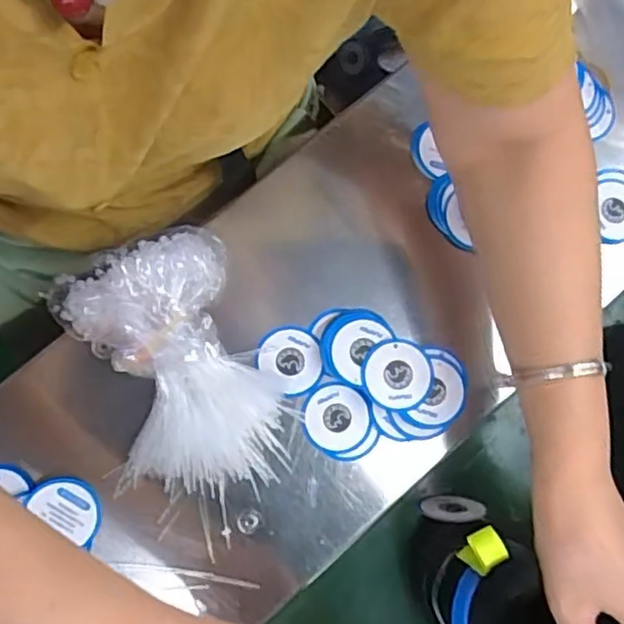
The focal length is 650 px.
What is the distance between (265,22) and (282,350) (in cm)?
22.7

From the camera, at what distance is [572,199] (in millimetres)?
372

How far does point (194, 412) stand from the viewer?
0.42 m

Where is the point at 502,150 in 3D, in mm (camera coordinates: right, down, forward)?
(109, -93, 372)

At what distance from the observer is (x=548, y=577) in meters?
0.37

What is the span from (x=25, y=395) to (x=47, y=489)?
142 millimetres

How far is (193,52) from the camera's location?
29.0 centimetres

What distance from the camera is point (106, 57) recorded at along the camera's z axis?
0.31 meters

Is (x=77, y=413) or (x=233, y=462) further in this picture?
(x=77, y=413)

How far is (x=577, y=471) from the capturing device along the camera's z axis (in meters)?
0.37

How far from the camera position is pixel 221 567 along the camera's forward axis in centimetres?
43.9

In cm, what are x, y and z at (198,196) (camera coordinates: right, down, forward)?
(-8.7, -8.8, 49.9)

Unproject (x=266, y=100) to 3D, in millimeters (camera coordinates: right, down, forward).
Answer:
(-23, -108, 331)

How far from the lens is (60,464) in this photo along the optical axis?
527 millimetres

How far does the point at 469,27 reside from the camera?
0.968 feet

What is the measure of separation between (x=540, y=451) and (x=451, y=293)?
0.575ft

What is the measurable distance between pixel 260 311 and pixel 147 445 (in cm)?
29.8

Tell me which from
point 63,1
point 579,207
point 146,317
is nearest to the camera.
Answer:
point 63,1

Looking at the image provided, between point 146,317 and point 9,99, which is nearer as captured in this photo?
point 9,99

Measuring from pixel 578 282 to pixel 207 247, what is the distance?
237 mm

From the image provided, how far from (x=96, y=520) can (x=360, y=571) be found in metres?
0.19

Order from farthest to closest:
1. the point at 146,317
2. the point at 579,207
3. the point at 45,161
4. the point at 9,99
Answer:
the point at 146,317 > the point at 579,207 > the point at 45,161 > the point at 9,99

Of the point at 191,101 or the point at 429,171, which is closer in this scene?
the point at 191,101
